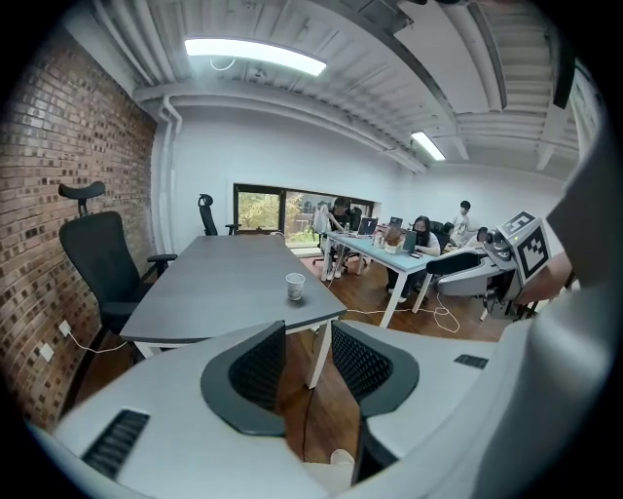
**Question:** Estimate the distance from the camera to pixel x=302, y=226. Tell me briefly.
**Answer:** Estimated at 2.97 m.

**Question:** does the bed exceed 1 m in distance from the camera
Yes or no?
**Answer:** No bed in view, so I can't say.

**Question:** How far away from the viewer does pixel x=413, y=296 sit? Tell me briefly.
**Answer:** About 1.83 m from the camera.

